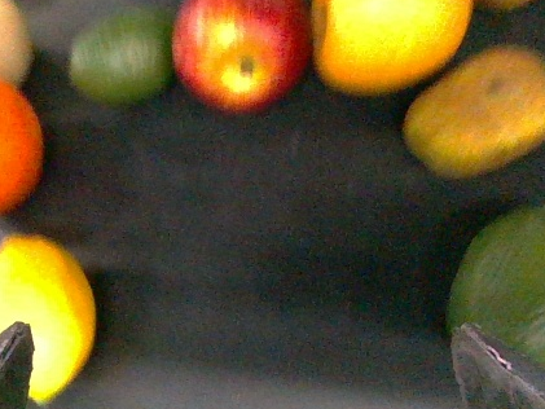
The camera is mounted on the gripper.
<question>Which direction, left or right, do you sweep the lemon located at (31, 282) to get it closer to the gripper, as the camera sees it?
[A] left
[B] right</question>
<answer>[B] right</answer>
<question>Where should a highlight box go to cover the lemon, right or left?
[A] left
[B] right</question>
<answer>[A] left</answer>
